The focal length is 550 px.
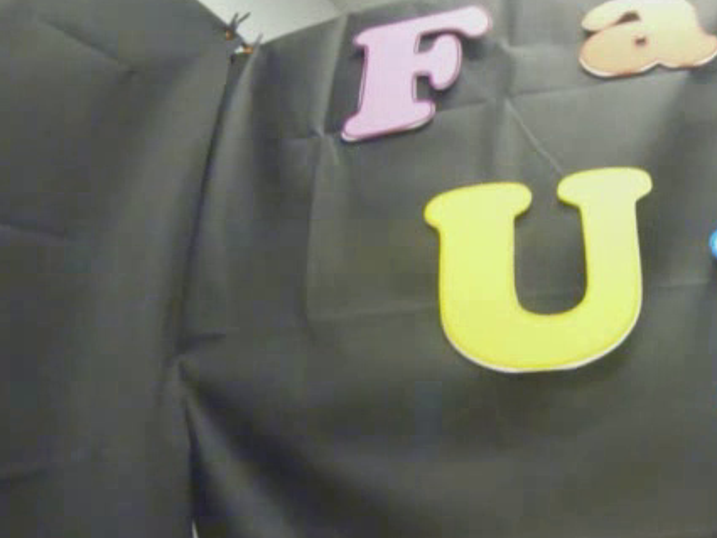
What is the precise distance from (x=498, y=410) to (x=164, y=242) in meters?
0.74

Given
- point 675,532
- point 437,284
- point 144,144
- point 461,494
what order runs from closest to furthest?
1. point 675,532
2. point 461,494
3. point 437,284
4. point 144,144

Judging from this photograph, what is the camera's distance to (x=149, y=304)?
969 mm

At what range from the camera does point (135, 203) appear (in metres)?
1.01

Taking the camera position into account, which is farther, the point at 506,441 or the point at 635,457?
the point at 506,441

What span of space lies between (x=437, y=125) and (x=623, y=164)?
34.3cm

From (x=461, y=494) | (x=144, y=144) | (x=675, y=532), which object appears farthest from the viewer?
(x=144, y=144)

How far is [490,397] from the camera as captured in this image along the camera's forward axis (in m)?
0.74

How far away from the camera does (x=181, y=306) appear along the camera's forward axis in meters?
1.03

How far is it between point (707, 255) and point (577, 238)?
19.6cm

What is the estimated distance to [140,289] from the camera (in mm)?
964

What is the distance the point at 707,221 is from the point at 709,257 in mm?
65

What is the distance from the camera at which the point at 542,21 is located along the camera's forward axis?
0.96m

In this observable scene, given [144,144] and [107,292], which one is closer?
[107,292]

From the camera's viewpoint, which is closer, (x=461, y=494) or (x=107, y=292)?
(x=461, y=494)

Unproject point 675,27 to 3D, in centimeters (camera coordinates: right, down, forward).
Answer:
(52.8, -56.5, 81.0)

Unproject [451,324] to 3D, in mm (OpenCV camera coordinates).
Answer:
(138, 94, 793)

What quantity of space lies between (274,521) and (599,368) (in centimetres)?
63.5

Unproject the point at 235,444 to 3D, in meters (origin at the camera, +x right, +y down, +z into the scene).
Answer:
(-0.240, 0.337, 0.916)

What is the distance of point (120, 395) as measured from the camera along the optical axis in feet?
2.82

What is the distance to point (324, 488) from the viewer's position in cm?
82.6

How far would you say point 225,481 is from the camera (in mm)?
905

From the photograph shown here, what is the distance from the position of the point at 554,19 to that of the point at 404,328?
0.76 meters
